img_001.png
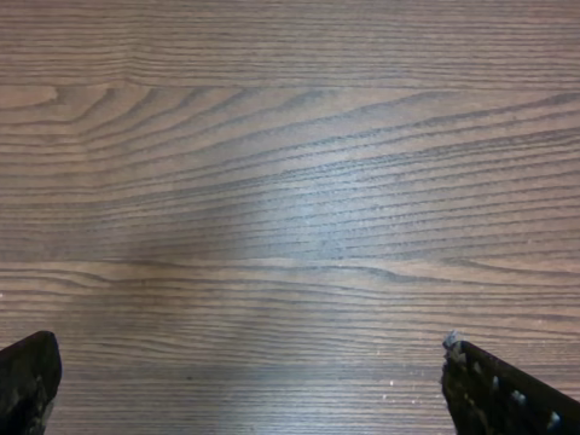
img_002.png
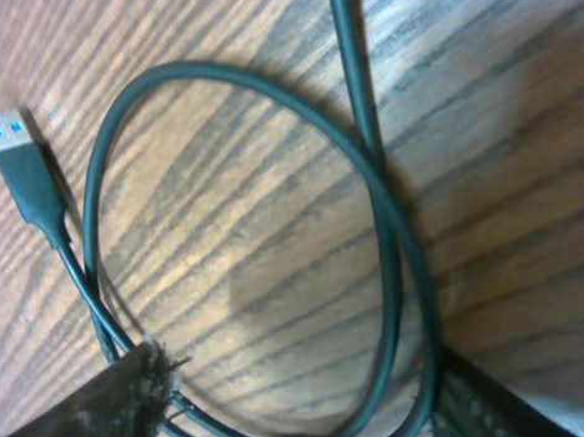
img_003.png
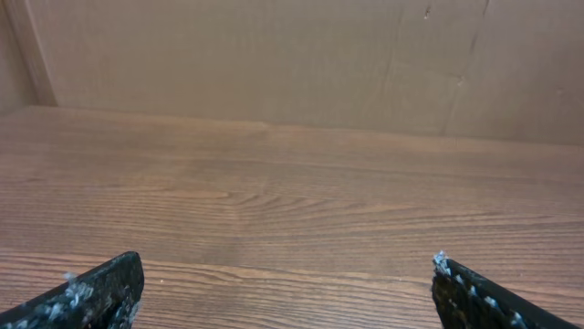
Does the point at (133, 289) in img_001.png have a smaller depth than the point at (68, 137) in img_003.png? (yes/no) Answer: yes
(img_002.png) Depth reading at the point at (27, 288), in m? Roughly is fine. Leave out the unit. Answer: 0.19
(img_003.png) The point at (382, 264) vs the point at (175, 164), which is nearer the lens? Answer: point at (382, 264)
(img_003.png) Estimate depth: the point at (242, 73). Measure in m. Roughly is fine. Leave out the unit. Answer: 0.59
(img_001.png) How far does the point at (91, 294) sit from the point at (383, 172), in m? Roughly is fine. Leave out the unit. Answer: 0.22
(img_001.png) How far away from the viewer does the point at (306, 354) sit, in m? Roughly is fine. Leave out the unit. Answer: 0.27
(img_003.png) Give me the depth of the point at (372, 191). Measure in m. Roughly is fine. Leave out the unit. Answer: 0.44
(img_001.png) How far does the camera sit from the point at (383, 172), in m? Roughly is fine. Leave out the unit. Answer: 0.29
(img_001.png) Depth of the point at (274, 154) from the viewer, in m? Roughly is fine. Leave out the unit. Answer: 0.28
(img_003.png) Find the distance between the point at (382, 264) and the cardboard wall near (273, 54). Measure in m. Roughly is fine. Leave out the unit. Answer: 0.42
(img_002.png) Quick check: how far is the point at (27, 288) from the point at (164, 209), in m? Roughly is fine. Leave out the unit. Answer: 0.11
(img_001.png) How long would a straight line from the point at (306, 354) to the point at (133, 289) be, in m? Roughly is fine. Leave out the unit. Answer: 0.13
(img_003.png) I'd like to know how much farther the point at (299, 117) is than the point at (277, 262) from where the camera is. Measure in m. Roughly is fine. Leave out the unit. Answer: 0.32
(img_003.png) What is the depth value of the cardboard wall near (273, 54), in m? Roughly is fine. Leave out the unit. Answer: 0.57
